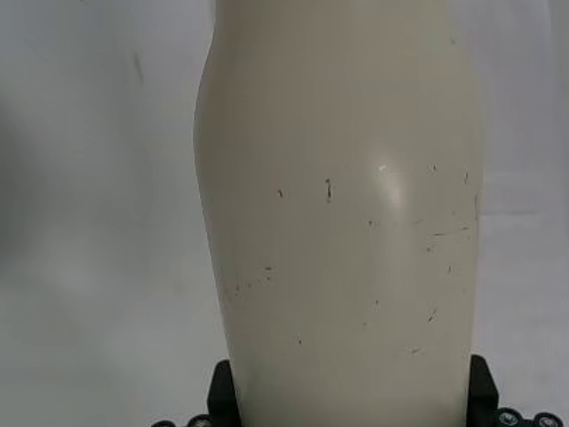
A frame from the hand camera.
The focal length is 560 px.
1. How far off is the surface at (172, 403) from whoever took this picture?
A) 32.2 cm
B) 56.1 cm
A)
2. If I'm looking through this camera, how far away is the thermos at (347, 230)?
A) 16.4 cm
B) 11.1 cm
B)
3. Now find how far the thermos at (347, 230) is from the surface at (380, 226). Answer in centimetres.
0.7 cm.
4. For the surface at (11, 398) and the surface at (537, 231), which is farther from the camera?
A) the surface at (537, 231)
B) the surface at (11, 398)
A)
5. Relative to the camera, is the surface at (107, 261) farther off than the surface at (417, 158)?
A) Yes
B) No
A)
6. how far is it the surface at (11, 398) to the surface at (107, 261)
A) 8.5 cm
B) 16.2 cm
A)
